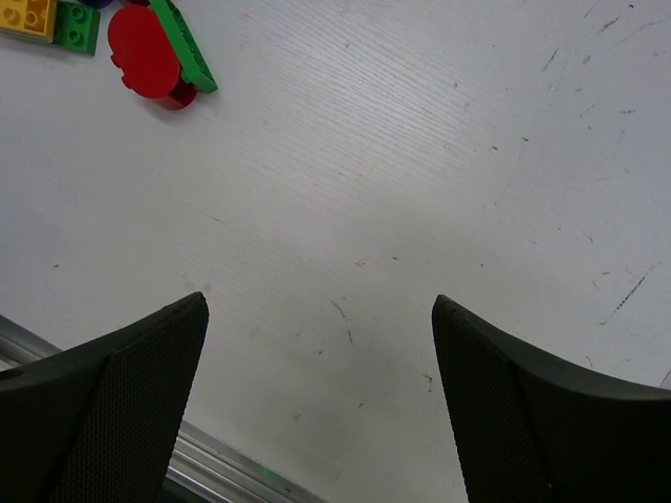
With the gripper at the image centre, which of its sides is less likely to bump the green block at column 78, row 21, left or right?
Right
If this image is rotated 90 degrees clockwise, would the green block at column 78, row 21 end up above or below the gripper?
Above
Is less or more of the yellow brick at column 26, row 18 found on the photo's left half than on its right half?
More
